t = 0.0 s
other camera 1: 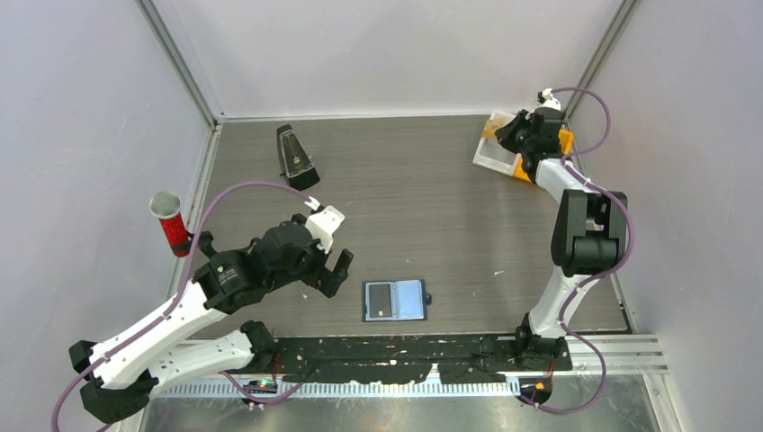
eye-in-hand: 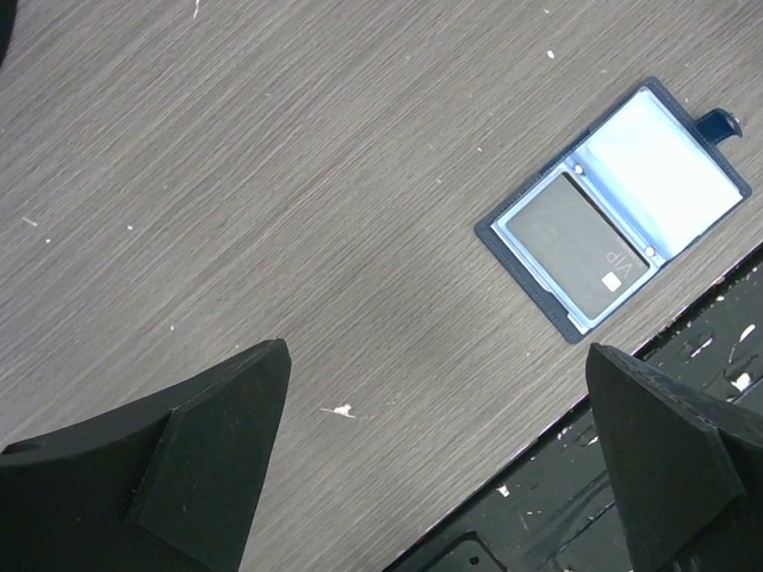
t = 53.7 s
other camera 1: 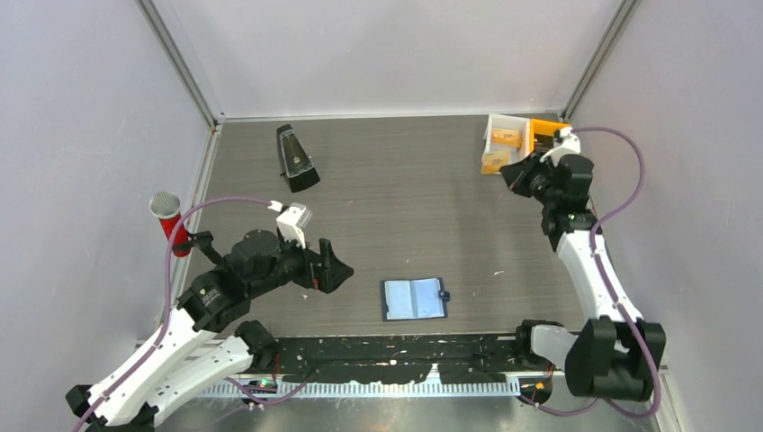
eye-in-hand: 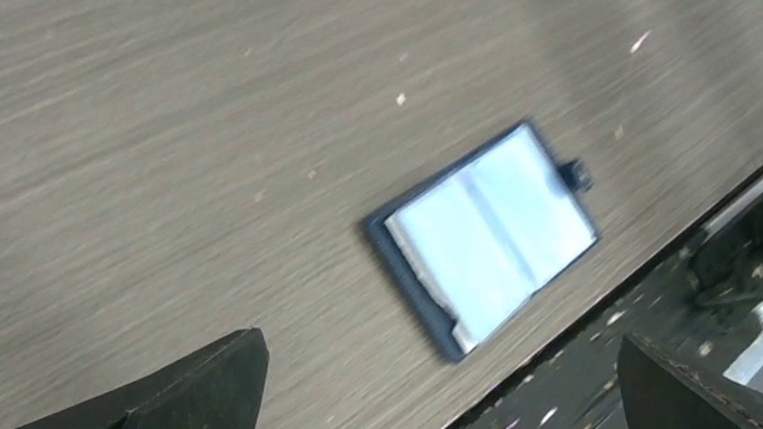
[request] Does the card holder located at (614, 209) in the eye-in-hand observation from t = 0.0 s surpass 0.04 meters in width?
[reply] yes
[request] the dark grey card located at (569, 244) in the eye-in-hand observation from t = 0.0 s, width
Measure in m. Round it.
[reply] Something like 0.05 meters.
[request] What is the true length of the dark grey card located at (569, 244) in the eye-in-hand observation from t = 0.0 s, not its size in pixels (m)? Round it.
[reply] 0.08 meters.
